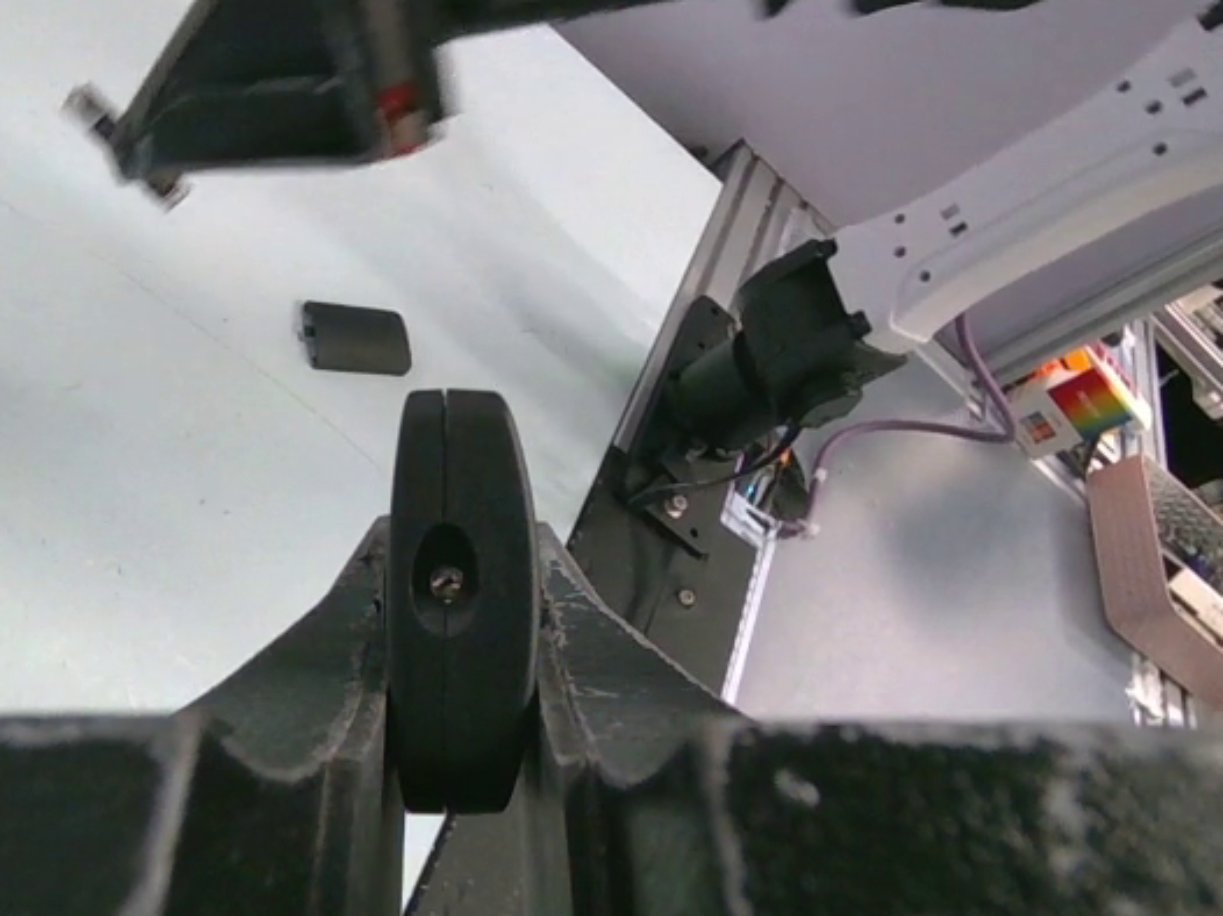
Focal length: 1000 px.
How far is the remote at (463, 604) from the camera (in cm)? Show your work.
Physical span ~ 3.8 cm
Opposite edges: (463, 391), (463, 812)
Span in pixels = 812 - 391 = 421 px
Distance = focal length * physical span / span in pixels = 1000 * 3.8 / 421 = 9.0 cm
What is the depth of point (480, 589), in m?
0.088
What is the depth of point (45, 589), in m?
0.394
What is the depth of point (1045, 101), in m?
0.730
